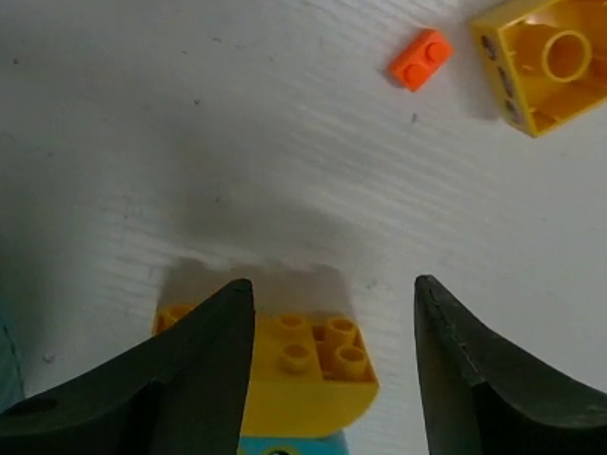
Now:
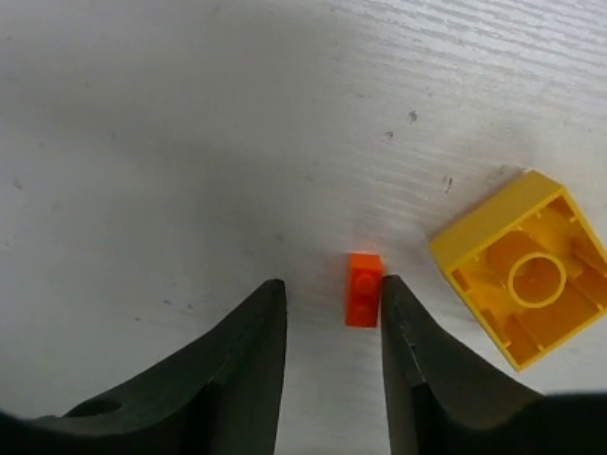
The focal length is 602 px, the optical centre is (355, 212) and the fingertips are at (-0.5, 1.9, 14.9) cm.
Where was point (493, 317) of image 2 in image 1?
[523, 86]
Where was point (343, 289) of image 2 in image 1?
[397, 54]
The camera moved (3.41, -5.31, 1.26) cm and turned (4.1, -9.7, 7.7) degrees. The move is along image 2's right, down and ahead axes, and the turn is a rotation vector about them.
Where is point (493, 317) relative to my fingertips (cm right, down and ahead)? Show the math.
Same point in image 1: (523, 86)
Lens distortion: small
With the camera's turn undone = (523, 86) rotated by (-4.1, 9.7, -7.7) degrees = (619, 95)
Disparity in y = 95 − 317 = -222 px
Pixels from centre = 95 − 212 = -117 px
Depth = (focal length × move down − pixels from centre × move ahead) ÷ disparity = (602 × (-5.31) − (-117) × 1.26) ÷ (-222) = (-3196.62 − (-147.42)) ÷ (-222) = -3049.2 ÷ (-222) = 13.7 cm
Right of the camera = (x − centre x) × depth ÷ focal length = (493 − 355) × 13.7 ÷ 602 = 3.1 cm
Down from the camera = (y − centre y) × depth ÷ focal length = (317 − 212) × 13.7 ÷ 602 = 2.4 cm
Offset = (right, down, depth) − fingertips = (3.1, 2.4, 13.7) − (-0.5, 1.9, 14.9) = (3.6, 0.5, -1.2) cm
Would the fingertips close on that exact spot? maybe
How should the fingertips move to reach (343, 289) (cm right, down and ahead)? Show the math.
Same point in image 1: (397, 54)
Lens distortion: small
With the camera's turn undone = (397, 54) rotated by (-4.1, 9.7, -7.7) degrees = (481, 85)
Disparity in y = 85 − 289 = -204 px
Pixels from centre = 85 − 212 = -127 px
Depth = (focal length × move down − pixels from centre × move ahead) ÷ disparity = (602 × (-5.31) − (-127) × 1.26) ÷ (-204) = (-3196.62 − (-160.02)) ÷ (-204) = -3036.6 ÷ (-204) = 14.9 cm
Right of the camera = (x − centre x) × depth ÷ focal length = (343 − 355) × 14.9 ÷ 602 = -0.3 cm
Down from the camera = (y − centre y) × depth ÷ focal length = (289 − 212) × 14.9 ÷ 602 = 1.9 cm
Offset = (right, down, depth) − fingertips = (-0.3, 1.9, 14.9) − (-0.5, 1.9, 14.9) = (0.2, 0.0, 0.0) cm
Would the fingertips close on that exact spot? yes
